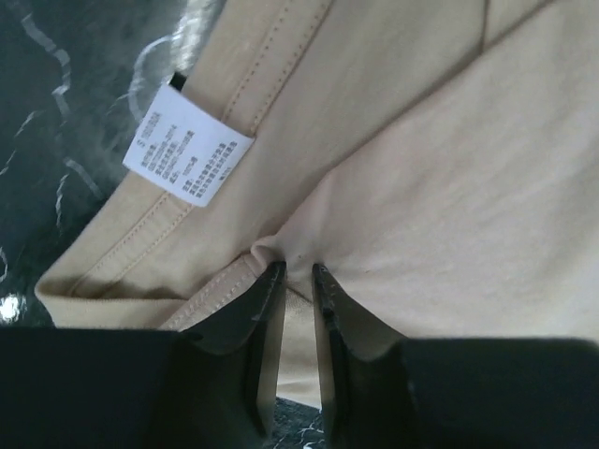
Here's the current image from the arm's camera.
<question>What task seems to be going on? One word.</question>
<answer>Folding</answer>
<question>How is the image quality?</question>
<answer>Dim and slightly blurry</answer>
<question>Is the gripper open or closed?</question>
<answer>The gripper is slightly open, with a narrow gap between its fingertips.</answer>
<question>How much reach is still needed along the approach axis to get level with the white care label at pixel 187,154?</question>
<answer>1.2 cm.</answer>
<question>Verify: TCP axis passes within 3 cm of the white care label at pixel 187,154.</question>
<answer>No.</answer>
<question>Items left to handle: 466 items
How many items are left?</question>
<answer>466 items</answer>
